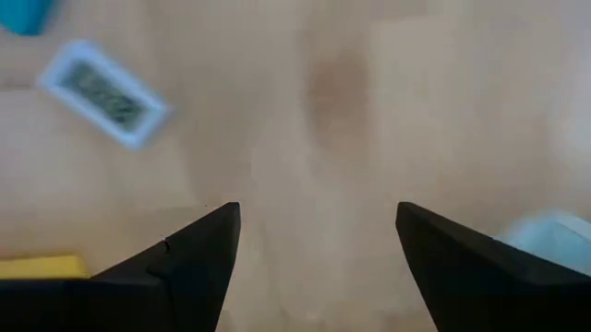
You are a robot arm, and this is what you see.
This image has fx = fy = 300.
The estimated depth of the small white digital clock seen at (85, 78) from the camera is 7.1 inches.
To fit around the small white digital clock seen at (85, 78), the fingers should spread 1.6 inches.
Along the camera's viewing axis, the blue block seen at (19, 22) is 6.7 inches out.
